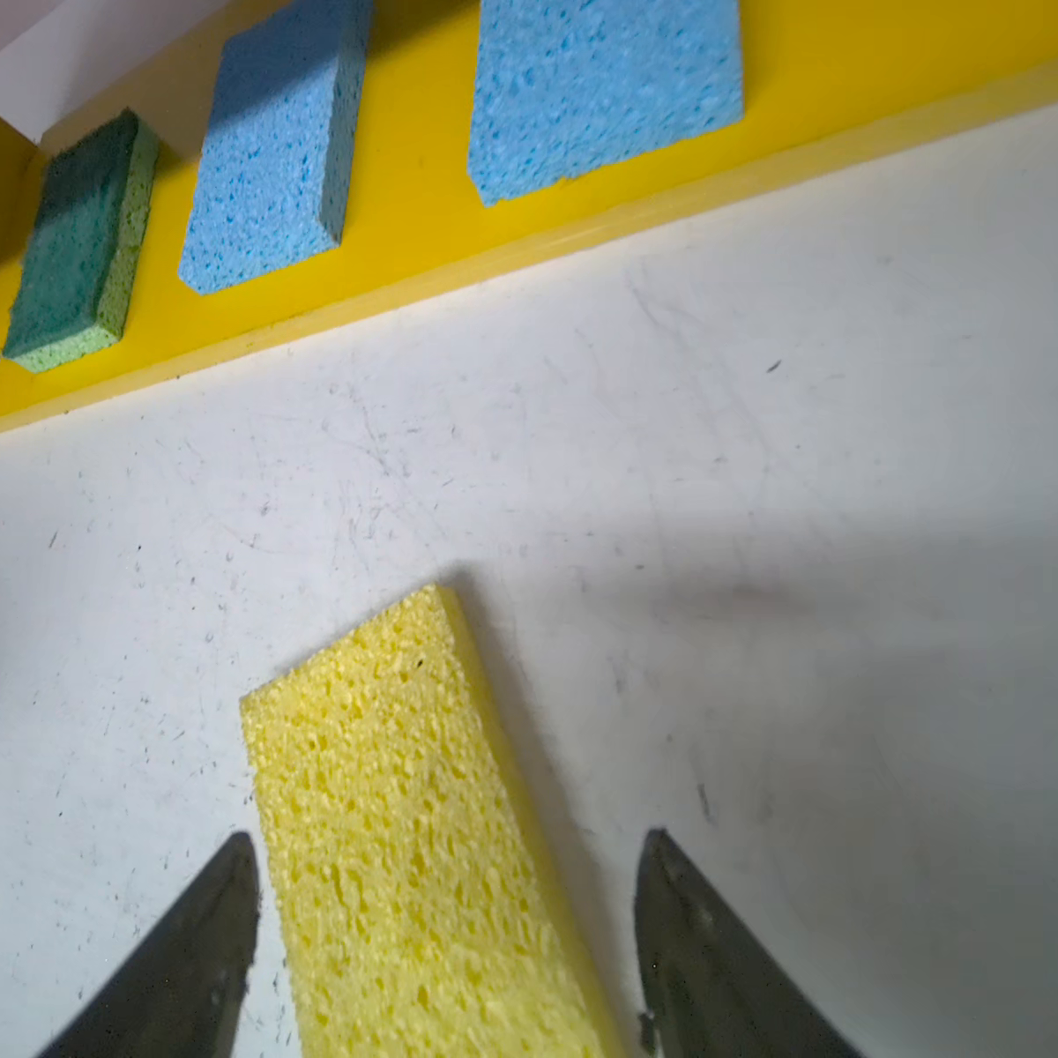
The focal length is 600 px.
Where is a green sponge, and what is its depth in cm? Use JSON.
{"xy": [94, 200], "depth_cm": 28.6}
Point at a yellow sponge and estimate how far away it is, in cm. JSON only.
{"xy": [435, 949], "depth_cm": 13.9}
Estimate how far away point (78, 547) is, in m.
0.28
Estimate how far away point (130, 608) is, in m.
0.25
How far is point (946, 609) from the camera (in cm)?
12.4
